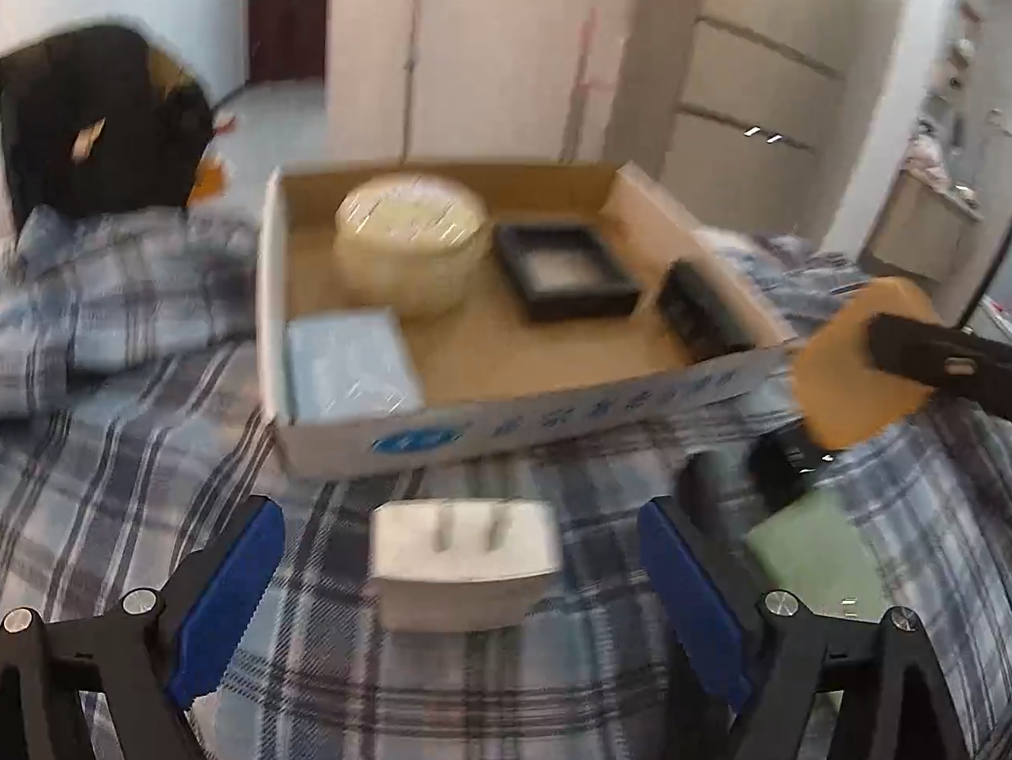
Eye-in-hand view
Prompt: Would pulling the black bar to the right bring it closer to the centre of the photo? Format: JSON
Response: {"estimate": "no"}

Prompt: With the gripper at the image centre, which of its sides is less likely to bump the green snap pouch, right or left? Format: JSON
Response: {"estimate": "left"}

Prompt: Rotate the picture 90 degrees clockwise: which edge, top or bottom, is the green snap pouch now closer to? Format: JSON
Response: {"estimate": "bottom"}

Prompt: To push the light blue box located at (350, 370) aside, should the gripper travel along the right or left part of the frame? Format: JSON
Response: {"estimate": "left"}

